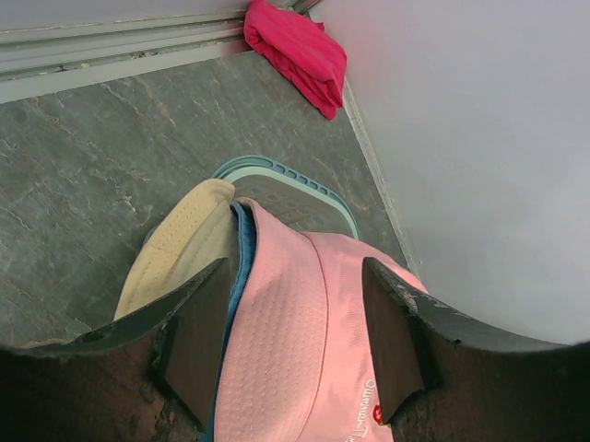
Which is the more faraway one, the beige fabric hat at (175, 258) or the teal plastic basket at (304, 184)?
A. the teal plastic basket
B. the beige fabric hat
A.
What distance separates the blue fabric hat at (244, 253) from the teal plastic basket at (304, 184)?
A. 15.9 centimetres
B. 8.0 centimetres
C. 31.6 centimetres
A.
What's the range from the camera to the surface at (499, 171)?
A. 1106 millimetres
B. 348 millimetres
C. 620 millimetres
C.
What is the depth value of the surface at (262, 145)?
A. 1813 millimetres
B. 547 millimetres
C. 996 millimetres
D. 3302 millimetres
B.
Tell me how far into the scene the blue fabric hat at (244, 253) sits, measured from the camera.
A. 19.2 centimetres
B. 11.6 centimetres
A.
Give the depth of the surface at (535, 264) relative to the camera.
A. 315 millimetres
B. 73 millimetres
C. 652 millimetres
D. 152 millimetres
C.
